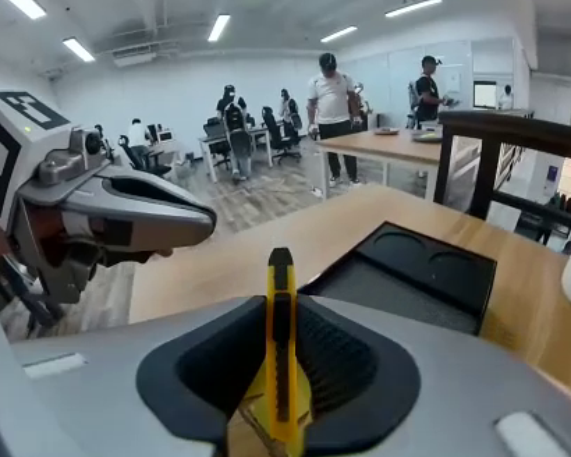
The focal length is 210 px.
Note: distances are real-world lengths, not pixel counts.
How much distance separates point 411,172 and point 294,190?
1943 millimetres

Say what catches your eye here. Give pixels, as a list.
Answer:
- yellow utility knife (277, 347)

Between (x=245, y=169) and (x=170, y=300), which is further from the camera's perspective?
(x=245, y=169)

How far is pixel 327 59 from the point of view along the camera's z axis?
70.38 inches

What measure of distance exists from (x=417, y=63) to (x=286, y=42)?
3.478 metres

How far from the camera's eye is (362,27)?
3.884 metres

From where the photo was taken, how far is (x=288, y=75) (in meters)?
5.068

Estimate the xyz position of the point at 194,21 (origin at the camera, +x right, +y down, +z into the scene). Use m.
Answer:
(-2.100, -4.587, 3.120)

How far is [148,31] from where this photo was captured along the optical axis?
9.057ft

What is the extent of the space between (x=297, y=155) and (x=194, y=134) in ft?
9.343

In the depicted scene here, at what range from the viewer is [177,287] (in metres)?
0.402

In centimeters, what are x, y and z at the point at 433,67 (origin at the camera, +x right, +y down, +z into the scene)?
(207.4, -209.1, 199.9)

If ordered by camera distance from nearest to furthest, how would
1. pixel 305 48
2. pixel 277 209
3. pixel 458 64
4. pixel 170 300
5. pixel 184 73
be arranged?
pixel 170 300 < pixel 277 209 < pixel 458 64 < pixel 184 73 < pixel 305 48

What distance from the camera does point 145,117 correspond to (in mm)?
4109

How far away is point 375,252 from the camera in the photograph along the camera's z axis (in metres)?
0.313

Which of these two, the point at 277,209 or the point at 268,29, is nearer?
the point at 277,209

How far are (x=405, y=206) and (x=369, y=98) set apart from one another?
602.4 cm

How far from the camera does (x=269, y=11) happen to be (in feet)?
11.076
